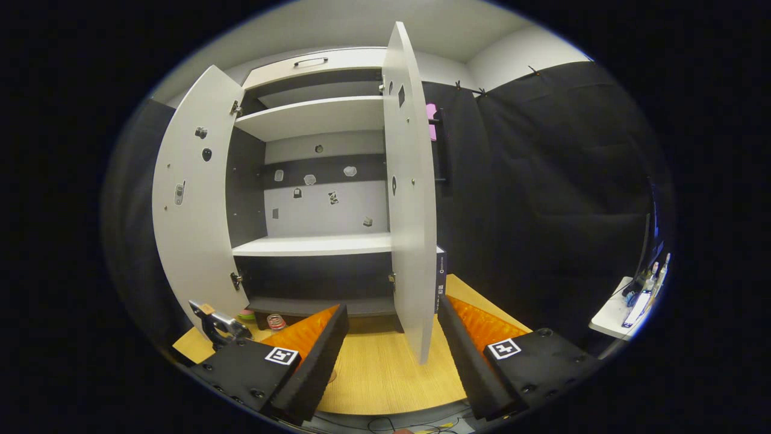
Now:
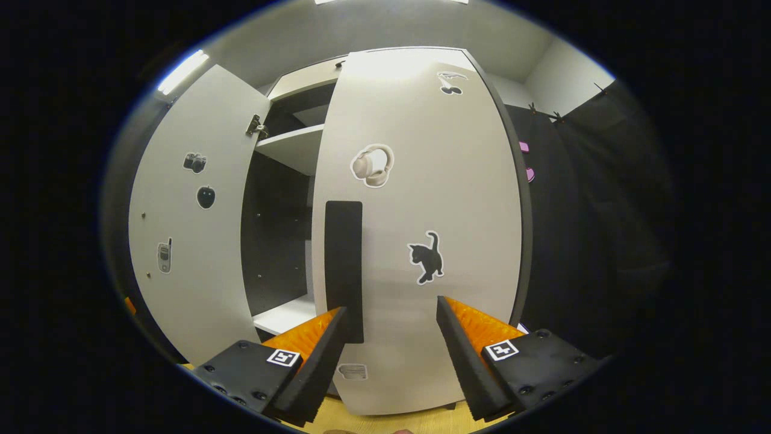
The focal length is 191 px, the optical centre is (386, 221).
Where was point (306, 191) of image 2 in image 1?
[265, 153]
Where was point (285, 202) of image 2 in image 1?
[250, 161]
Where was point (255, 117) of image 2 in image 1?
[235, 102]
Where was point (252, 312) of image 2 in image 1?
[231, 244]
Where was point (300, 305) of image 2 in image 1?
[266, 240]
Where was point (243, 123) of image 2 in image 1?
[228, 106]
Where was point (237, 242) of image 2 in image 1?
[223, 187]
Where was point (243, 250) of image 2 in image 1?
[226, 194]
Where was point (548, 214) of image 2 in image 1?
[459, 166]
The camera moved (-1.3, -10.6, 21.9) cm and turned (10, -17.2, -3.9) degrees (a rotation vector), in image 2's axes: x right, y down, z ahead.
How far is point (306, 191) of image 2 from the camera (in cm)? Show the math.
Same point in image 1: (265, 153)
Lens distortion: too large to triangulate
Depth by eye ≈ 58.6 cm
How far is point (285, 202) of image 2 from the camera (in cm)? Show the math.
Same point in image 1: (250, 161)
Lens distortion: too large to triangulate
Depth by eye ≈ 48.0 cm
